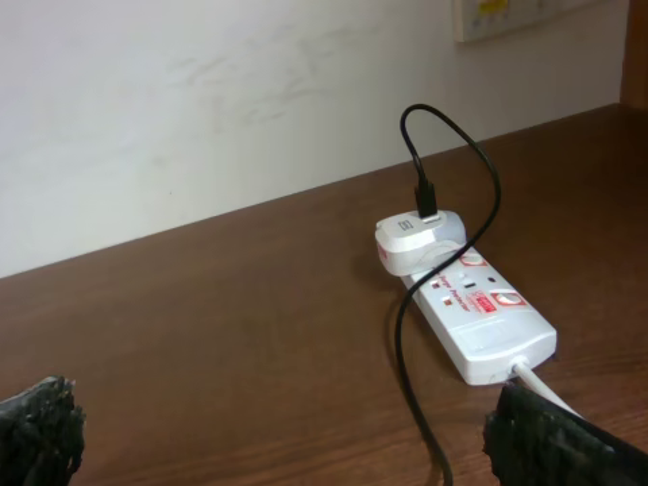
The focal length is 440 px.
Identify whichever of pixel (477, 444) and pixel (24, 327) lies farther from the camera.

Pixel (24, 327)

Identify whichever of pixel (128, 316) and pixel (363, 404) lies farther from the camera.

Pixel (128, 316)

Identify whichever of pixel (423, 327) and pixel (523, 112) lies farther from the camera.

Pixel (523, 112)

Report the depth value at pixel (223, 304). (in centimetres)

43.1 centimeters

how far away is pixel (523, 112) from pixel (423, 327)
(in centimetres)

43.2 centimeters

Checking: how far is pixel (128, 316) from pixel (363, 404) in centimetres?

27.6 centimeters

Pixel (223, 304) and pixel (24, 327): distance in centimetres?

24.5 centimeters

